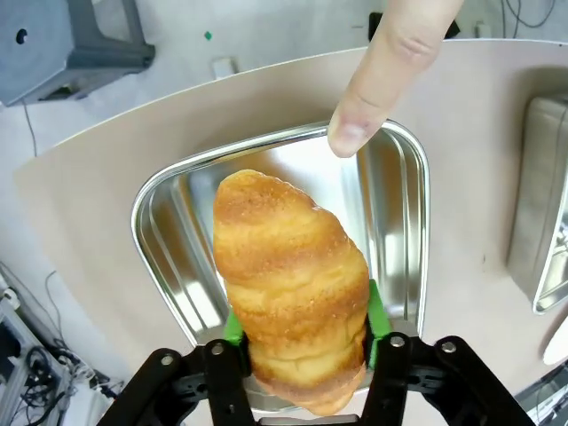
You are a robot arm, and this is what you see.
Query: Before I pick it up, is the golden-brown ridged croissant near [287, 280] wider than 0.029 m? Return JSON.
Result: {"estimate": true}
